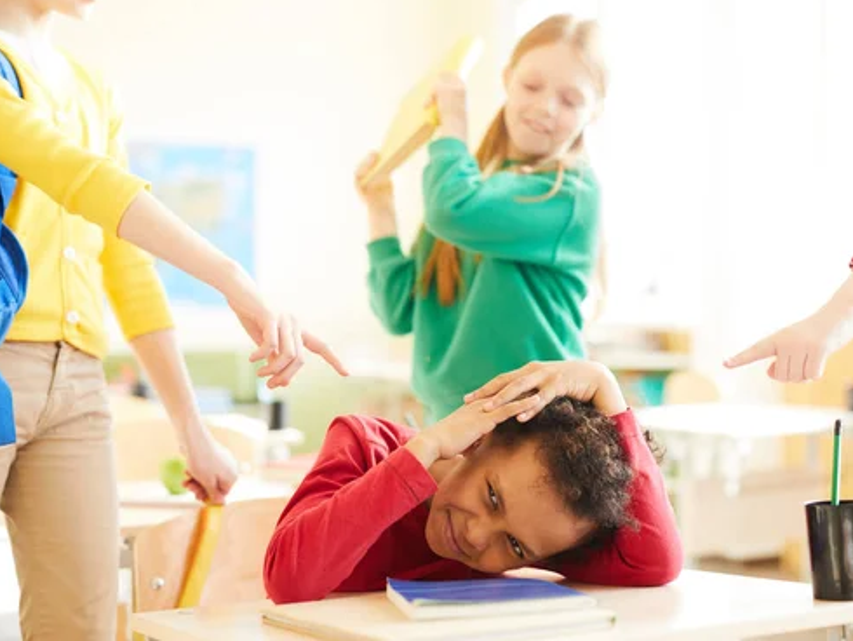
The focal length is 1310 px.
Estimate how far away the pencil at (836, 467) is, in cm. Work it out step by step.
Edge pixels: (838, 419), (834, 505)
Real span across the view ≈ 9.5 cm
Span in pixels = √((838 - 834)² + (505 - 419)²) = 86 px
Distance = focal length · real span / span in pixels = 1310 · 9.5 / 86 = 144.7 cm
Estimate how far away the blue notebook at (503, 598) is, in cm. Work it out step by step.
Edge pixels: (389, 600), (588, 595)
Real span across the view ≈ 19.4 cm
Span in pixels = √((588 - 389)² + (600 - 595)²) = 199 px
Distance = focal length · real span / span in pixels = 1310 · 19.4 / 199 = 127.7 cm
